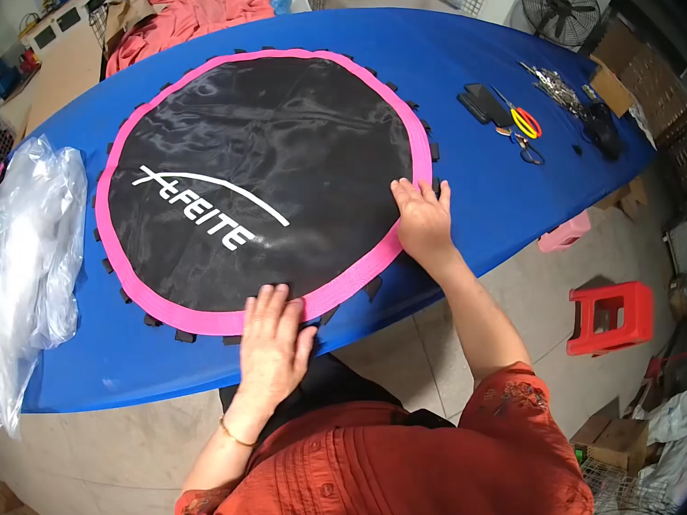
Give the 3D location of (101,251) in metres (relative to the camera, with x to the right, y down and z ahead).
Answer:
(-0.474, -0.011, 0.403)

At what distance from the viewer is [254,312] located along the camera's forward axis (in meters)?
0.373

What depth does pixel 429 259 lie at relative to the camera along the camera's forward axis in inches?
15.78

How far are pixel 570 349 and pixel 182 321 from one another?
189.4 cm

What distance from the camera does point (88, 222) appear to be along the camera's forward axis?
0.417 m

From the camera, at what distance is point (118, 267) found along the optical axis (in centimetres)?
39.7

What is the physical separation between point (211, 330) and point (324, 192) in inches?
11.85

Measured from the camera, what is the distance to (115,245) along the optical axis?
40.7cm

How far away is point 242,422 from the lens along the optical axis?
31.7 centimetres

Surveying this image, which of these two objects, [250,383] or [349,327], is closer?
[250,383]

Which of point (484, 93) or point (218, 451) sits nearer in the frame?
point (218, 451)

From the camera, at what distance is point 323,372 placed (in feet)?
1.765

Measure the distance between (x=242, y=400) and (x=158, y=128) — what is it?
611 mm

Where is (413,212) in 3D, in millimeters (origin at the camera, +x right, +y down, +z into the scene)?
(108, -69, 419)

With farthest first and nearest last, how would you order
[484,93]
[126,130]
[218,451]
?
[484,93] → [126,130] → [218,451]

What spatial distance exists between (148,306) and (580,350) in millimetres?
2001

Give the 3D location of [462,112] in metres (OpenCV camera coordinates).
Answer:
(0.309, -0.368, 0.605)

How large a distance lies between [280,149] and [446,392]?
117.9 centimetres

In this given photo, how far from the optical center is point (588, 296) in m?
1.253

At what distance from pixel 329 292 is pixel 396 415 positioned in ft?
0.770

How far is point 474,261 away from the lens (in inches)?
19.80

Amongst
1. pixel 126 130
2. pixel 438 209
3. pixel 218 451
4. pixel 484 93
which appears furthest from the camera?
pixel 484 93

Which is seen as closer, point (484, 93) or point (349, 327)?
point (349, 327)
